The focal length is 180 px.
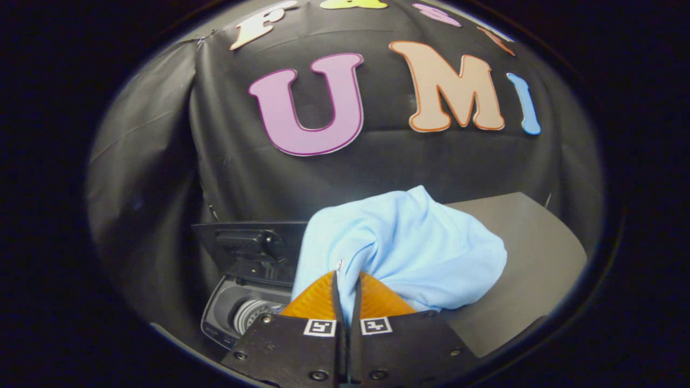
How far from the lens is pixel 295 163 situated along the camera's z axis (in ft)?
1.484

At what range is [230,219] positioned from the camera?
466mm

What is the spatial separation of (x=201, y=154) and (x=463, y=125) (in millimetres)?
733

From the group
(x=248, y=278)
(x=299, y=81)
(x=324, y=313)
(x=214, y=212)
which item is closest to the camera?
(x=324, y=313)

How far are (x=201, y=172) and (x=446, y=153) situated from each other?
0.704 metres

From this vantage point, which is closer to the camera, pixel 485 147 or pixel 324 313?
pixel 324 313

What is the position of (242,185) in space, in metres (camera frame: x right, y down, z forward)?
(-0.331, -0.056, 0.477)

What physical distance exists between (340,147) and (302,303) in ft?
1.305

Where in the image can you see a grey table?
(533, 253)

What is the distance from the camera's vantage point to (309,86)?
32.9 centimetres

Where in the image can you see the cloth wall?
[161,178]

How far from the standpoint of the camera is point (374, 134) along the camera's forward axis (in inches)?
15.28

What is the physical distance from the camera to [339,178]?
0.465m

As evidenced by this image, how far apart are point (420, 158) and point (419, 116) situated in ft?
0.398

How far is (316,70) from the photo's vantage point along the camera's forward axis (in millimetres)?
299

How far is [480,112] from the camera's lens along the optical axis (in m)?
0.308

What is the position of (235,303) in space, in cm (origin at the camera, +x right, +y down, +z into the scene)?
(-33.1, 33.9, 34.5)

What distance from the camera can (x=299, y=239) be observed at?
29.0 cm

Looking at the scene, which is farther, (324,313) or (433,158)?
(433,158)
